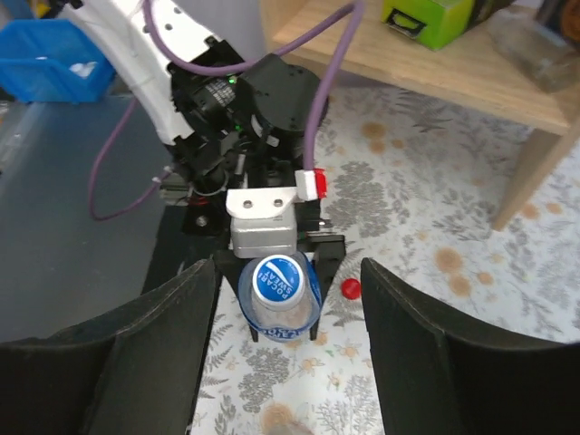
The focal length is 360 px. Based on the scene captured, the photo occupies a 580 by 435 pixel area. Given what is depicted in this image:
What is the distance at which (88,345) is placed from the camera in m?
0.060

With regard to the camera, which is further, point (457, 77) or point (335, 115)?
point (335, 115)

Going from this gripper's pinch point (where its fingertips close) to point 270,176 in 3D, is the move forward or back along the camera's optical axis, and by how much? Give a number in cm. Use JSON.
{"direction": "forward", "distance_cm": 15.7}

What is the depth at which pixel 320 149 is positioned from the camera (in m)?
0.658

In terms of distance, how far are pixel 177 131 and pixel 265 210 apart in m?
0.320

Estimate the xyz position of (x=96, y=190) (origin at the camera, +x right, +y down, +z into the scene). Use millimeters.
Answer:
(-366, -58, 668)

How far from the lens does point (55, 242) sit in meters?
0.618

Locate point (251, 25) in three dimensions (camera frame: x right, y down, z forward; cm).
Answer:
(-7.5, -38.0, 68.7)

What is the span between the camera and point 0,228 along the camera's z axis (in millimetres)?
646

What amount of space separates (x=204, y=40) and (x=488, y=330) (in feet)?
1.109

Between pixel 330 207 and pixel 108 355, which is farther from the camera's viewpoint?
pixel 330 207

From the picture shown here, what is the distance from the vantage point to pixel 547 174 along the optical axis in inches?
16.40

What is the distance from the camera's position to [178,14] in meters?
0.329

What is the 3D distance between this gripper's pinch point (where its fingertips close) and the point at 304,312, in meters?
0.087

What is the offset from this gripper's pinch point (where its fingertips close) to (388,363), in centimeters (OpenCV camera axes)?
(3.0, 2.3, -4.4)

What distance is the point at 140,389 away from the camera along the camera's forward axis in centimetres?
7.7

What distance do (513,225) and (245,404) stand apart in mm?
471

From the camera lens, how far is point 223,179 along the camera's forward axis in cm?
61.0

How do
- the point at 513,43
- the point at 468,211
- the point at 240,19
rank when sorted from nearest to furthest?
the point at 513,43
the point at 468,211
the point at 240,19

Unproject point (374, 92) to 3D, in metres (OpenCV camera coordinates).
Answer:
(0.171, -0.261, 0.720)

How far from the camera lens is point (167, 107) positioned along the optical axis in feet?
1.525

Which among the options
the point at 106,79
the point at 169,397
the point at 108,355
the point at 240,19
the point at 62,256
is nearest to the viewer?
the point at 108,355

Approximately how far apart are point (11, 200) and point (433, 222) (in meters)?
0.775

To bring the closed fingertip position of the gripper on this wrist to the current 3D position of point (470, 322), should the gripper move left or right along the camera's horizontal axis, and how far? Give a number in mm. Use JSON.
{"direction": "right", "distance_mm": 44}

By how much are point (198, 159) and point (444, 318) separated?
491 mm

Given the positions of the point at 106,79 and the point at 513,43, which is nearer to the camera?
the point at 513,43

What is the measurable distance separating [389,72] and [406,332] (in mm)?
410
